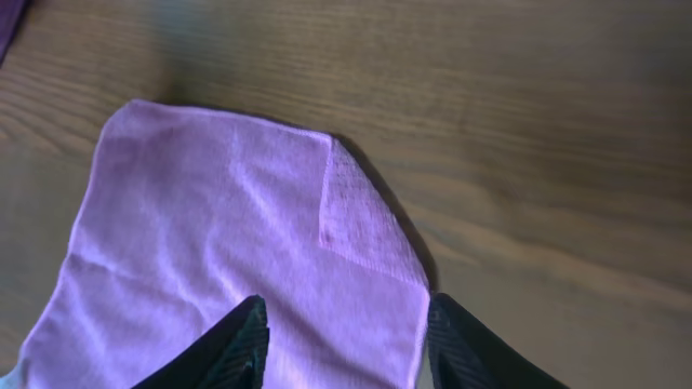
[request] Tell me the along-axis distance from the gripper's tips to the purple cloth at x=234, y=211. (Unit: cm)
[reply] 16.6
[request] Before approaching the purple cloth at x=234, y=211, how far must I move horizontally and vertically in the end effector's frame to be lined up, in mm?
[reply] left by 84 and down by 53
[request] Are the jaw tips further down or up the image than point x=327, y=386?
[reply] up
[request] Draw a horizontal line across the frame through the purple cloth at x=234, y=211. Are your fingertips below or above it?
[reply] below
